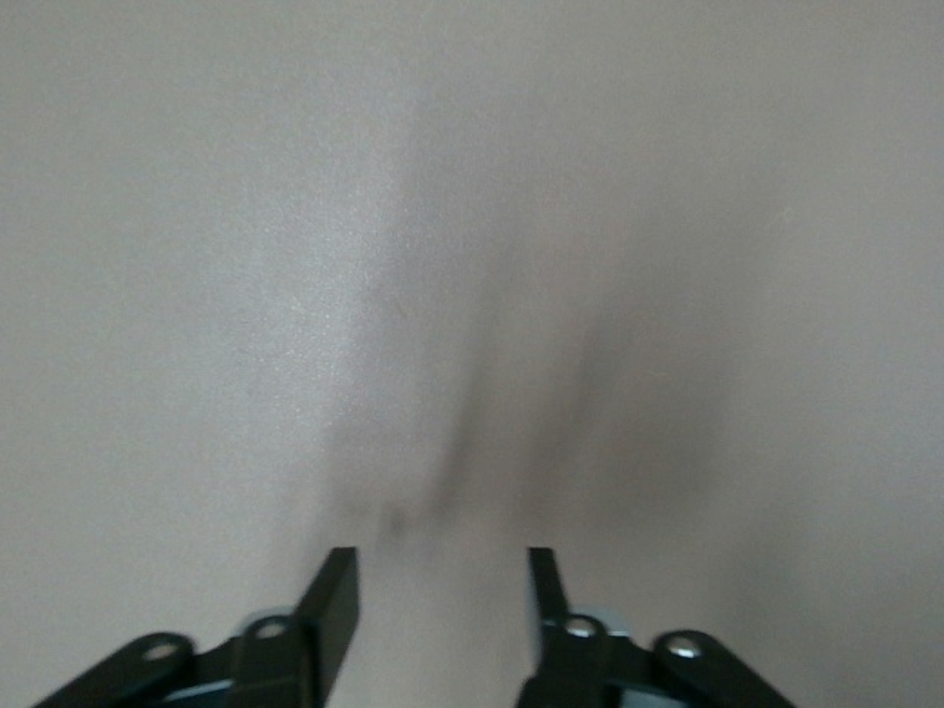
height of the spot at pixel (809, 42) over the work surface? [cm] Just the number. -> 0.0
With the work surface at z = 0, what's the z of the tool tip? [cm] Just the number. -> 3.1
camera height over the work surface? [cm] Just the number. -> 19.2
